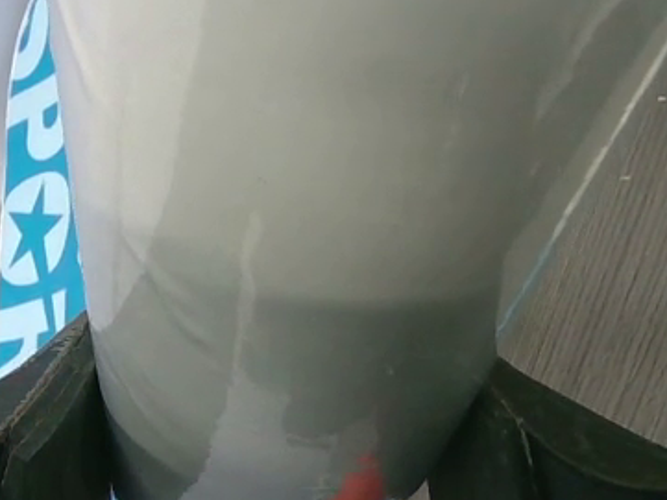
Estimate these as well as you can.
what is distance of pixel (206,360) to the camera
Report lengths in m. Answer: 0.079 m
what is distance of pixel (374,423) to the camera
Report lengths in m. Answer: 0.088 m
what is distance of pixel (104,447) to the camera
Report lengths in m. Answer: 0.113 m
